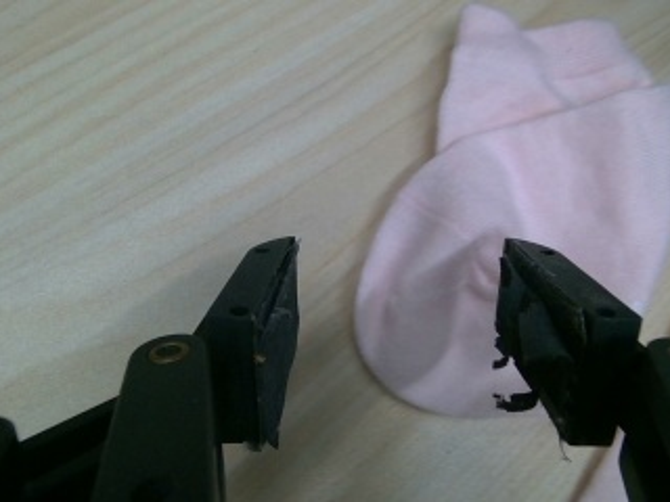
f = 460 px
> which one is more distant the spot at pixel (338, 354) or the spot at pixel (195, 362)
The spot at pixel (338, 354)
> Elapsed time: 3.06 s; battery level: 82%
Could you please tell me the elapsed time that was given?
3.06 s
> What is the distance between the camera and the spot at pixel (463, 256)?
0.114 m
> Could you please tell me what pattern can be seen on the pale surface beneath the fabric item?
The pale surface has a streaky wood-grain pattern.
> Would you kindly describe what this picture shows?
Two dark gripper fingers are over a pale wooden surface, with a light pink sock-like piece of fabric lying partly beneath the right one.
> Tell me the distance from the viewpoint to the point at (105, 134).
0.128 m
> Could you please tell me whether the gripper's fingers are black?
Yes, the gripper's fingers are black.
